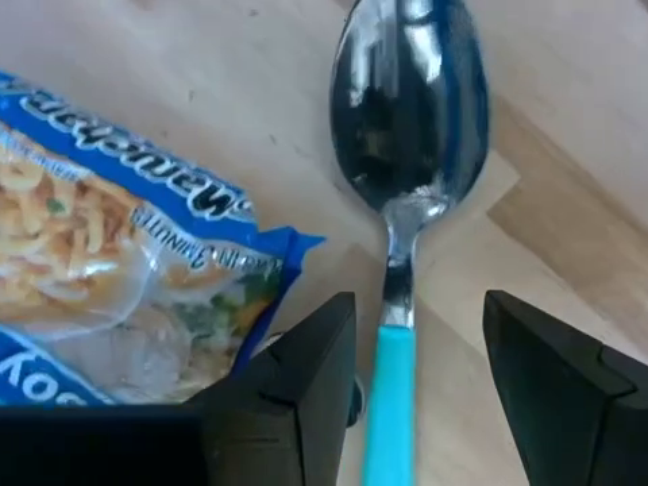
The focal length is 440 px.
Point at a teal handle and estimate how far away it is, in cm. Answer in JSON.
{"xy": [390, 450], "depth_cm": 12.3}
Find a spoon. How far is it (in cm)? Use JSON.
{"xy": [408, 76], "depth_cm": 9.8}
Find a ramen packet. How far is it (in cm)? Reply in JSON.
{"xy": [126, 277], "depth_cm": 9.0}
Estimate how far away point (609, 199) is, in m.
0.11
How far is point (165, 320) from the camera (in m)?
0.09
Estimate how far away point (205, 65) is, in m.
0.12
